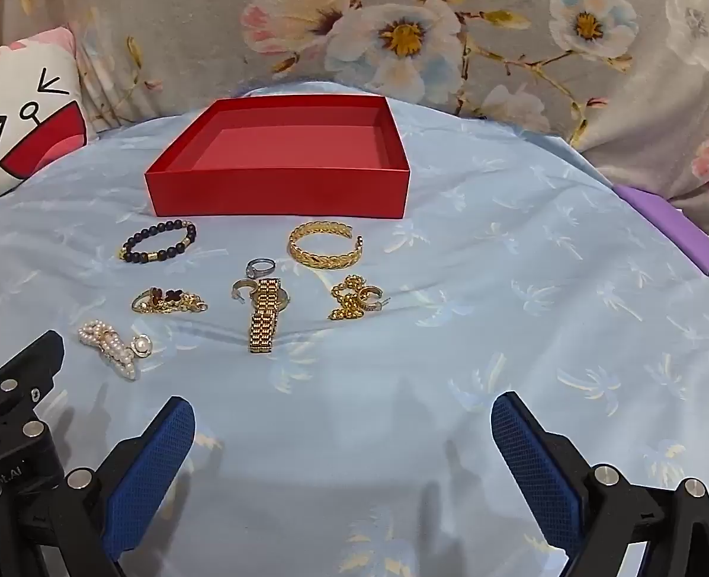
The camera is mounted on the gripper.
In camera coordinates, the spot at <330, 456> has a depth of 148mm.
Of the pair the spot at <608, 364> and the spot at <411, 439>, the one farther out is the spot at <608, 364>.
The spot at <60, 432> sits 133mm from the camera.
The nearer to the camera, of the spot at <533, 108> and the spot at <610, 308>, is the spot at <610, 308>.
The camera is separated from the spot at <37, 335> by 179mm.
